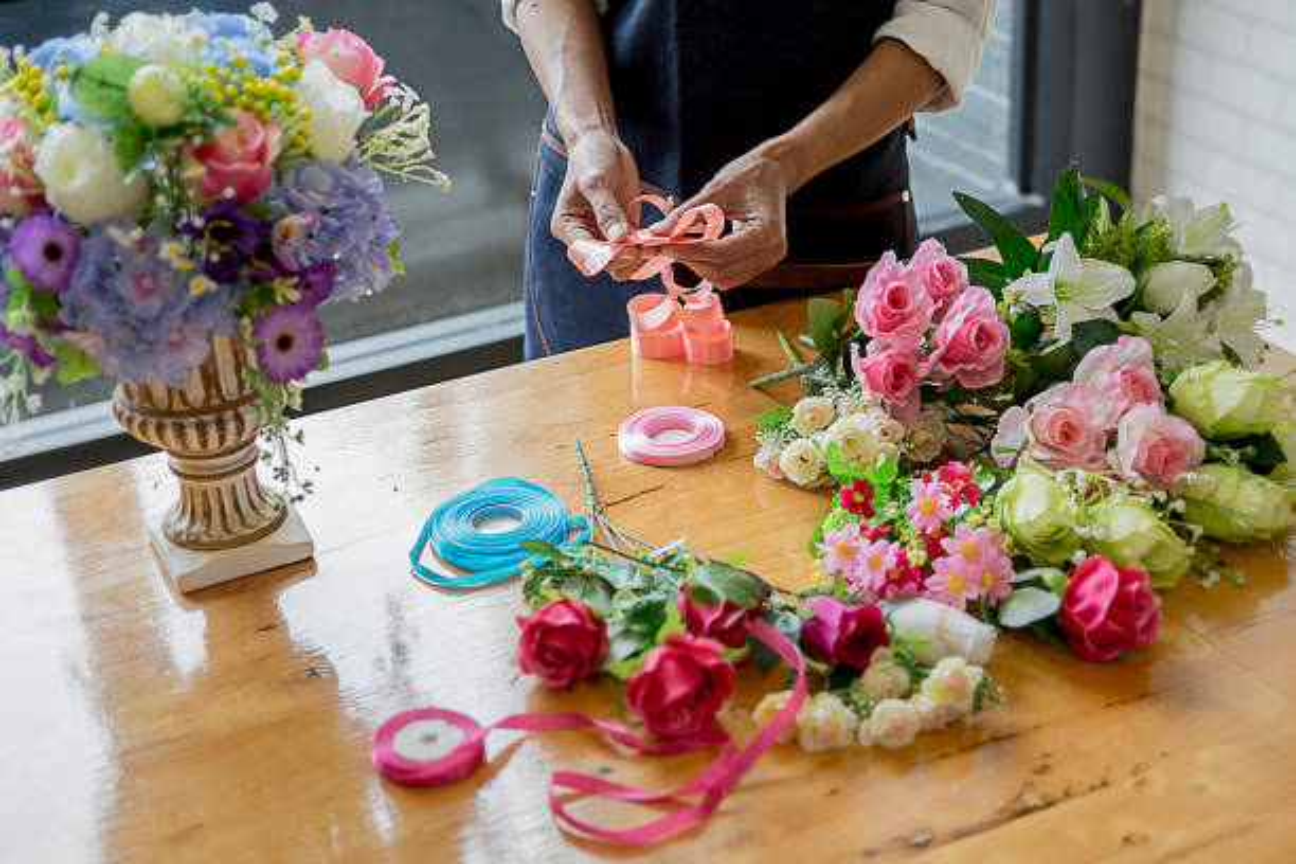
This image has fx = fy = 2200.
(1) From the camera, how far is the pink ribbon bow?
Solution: 2.12 meters.
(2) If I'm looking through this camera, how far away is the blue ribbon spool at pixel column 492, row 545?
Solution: 1.91 meters.
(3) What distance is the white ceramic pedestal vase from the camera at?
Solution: 1.90 meters.
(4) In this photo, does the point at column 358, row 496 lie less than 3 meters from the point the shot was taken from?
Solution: Yep.
